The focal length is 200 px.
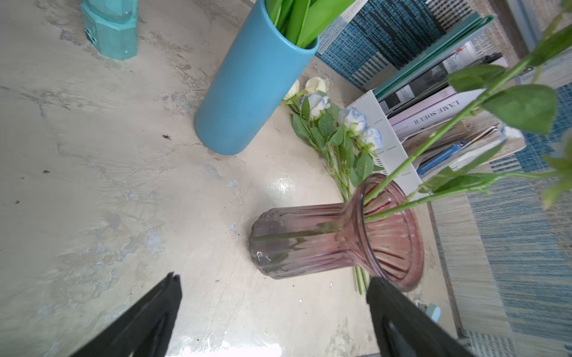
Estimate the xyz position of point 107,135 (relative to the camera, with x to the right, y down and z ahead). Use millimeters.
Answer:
(-222, -46, 263)

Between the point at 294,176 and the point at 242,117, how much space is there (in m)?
0.19

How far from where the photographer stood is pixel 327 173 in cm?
47.7

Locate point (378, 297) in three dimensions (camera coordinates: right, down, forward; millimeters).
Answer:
(45, 51, 88)

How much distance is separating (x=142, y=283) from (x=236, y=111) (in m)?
0.23

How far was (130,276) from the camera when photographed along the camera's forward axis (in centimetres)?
23.4

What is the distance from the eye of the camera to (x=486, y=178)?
169mm

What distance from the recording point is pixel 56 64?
256 mm

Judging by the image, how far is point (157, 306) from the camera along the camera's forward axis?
77mm

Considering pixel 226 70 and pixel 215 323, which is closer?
pixel 226 70

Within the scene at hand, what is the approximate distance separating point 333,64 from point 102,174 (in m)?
0.69

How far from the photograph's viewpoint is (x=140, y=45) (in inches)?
12.76

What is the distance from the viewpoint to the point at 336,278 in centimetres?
39.9

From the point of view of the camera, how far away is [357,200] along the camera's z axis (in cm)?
16.8

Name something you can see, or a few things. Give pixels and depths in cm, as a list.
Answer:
- purple vase (325, 241): 21.1 cm

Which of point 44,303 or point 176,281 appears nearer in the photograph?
point 176,281

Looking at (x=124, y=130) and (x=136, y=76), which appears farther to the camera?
(x=136, y=76)

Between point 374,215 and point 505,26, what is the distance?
2.473 ft
